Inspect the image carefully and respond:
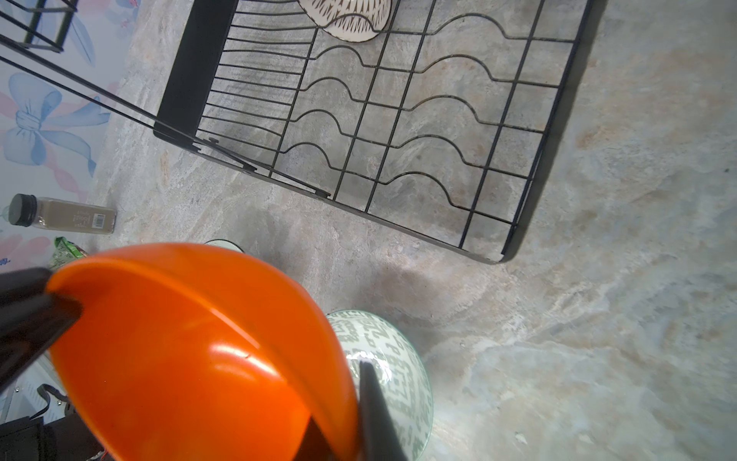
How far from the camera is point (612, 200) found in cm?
20.2

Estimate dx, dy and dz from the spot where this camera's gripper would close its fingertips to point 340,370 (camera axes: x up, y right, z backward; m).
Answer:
(0.015, -0.001, 0.025)

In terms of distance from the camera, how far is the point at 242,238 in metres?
0.338

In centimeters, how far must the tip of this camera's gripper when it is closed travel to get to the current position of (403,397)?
15.2

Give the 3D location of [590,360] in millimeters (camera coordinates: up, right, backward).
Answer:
(-93, 185, -197)

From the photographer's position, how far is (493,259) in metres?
0.228

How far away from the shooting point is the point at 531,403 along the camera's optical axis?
20.7 centimetres

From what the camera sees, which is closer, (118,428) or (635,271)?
(118,428)

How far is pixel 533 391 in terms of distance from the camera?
208 millimetres

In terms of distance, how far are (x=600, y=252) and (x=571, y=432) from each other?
131mm

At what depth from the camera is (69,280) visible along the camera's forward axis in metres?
0.074

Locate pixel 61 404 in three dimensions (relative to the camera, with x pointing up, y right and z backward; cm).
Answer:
(-26.9, -47.3, -42.2)

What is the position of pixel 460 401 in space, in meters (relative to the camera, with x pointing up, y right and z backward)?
(-0.141, 0.097, -0.226)

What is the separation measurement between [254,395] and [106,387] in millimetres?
53

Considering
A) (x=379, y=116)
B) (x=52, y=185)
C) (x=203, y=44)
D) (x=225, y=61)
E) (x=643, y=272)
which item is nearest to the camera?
(x=643, y=272)

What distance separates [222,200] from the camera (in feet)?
1.173

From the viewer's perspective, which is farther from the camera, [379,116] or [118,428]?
[379,116]

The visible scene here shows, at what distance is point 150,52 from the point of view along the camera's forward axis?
0.463 meters

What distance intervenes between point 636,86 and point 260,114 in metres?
0.377

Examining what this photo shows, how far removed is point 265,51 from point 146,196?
289 mm

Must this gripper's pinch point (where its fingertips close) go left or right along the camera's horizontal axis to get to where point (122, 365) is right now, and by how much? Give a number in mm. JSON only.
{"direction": "left", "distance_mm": 86}

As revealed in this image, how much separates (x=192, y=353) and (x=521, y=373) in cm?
24.1

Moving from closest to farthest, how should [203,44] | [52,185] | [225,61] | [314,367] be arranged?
[314,367], [203,44], [225,61], [52,185]

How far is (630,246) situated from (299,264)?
29.4 cm

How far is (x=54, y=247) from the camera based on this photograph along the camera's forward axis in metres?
0.499

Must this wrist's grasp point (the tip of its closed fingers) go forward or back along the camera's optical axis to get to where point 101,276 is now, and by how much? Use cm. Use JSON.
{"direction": "back", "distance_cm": 1.8}
